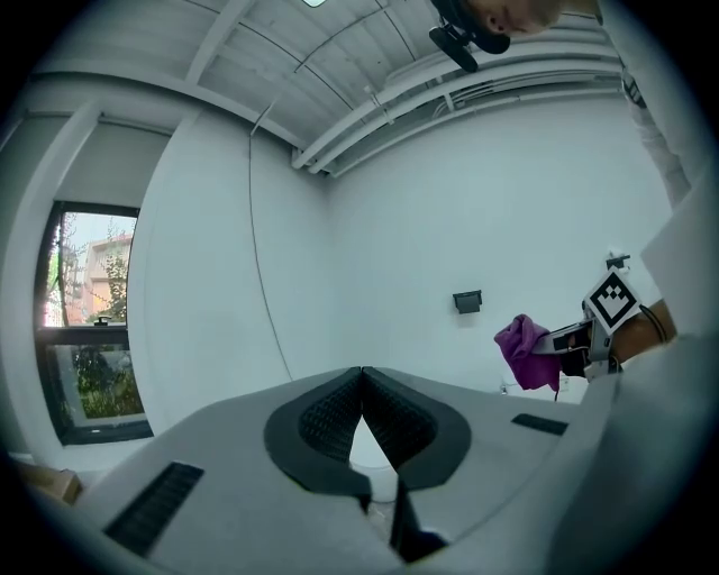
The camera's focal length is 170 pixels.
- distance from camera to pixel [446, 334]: 44.3 in
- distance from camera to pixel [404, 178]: 52.7 in
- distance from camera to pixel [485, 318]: 38.6 in
